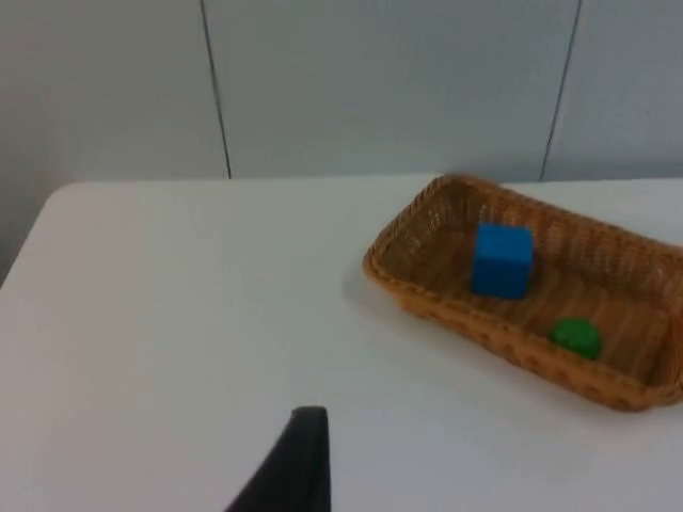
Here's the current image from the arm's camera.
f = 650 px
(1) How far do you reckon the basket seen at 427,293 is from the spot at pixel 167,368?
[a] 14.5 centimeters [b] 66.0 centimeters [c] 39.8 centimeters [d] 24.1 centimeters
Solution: d
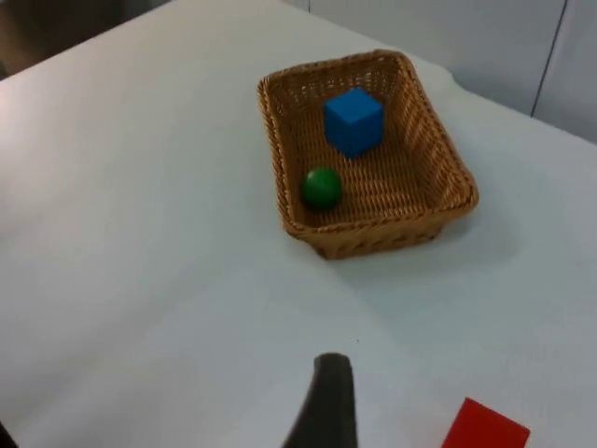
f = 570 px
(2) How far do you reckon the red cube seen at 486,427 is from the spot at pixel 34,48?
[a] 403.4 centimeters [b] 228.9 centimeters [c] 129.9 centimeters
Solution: c
